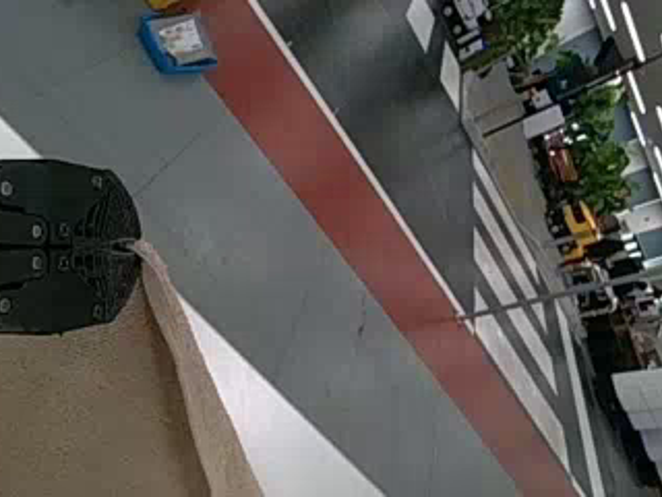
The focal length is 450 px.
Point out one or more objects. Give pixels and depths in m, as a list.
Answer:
- towel (61, 415): 0.345 m

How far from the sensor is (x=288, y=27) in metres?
2.842

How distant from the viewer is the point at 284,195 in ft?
7.129

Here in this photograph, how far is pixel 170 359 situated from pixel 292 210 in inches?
70.86

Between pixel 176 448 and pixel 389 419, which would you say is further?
pixel 389 419

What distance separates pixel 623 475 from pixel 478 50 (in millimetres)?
7073

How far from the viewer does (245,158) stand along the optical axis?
2008 millimetres

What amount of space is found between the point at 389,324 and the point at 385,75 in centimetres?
258.7

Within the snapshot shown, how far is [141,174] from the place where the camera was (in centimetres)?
148.6

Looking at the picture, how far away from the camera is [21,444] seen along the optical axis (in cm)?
31.7

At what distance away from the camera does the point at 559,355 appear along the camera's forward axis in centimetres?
628.1

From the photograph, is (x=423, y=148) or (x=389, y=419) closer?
(x=389, y=419)

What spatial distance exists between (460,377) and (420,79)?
3.557 meters

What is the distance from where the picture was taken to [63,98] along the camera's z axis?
1.328 m

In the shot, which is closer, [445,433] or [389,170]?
[445,433]

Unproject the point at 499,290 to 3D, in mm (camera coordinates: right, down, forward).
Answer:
(1773, 452, 4926)

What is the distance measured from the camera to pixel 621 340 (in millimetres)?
7966

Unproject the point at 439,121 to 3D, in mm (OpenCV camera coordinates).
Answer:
(1239, -1473, 5299)
